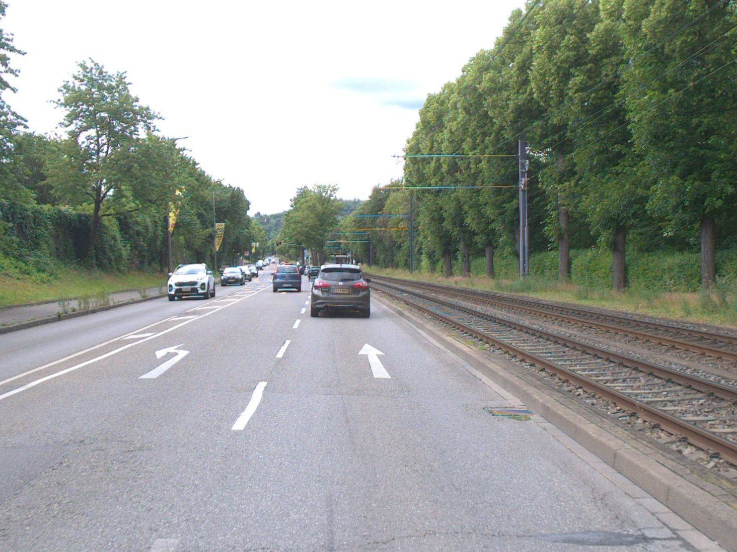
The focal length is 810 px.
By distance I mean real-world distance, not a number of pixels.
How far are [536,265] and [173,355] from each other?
3708cm

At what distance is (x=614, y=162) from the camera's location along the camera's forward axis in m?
34.6

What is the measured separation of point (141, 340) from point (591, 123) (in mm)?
23386

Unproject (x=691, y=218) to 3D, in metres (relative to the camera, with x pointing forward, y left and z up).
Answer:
(27.22, -10.79, 1.83)

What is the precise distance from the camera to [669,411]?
332 inches

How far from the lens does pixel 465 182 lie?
192 feet

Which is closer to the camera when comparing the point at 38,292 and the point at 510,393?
the point at 510,393

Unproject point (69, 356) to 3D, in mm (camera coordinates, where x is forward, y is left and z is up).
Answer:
(14037, 5172, -1334)

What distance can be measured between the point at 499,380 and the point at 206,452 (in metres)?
5.26

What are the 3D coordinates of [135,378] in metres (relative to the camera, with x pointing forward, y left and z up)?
(10.97, 3.15, -1.33)

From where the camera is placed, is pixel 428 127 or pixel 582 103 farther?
pixel 428 127

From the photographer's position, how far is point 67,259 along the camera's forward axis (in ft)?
156

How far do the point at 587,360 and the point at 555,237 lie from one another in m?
29.2

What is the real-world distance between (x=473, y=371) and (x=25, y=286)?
27.7m

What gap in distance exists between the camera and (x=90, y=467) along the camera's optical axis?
20.2 feet

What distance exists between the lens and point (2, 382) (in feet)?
36.0

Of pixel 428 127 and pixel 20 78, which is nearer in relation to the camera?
pixel 20 78

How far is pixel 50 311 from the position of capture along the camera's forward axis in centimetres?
2715

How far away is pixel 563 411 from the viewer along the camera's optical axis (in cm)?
803

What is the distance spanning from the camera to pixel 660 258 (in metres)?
32.6

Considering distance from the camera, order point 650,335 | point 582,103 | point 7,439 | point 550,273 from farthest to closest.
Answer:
point 550,273
point 582,103
point 650,335
point 7,439

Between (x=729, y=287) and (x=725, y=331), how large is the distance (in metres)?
3.98

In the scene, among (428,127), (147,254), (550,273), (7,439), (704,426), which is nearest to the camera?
(7,439)
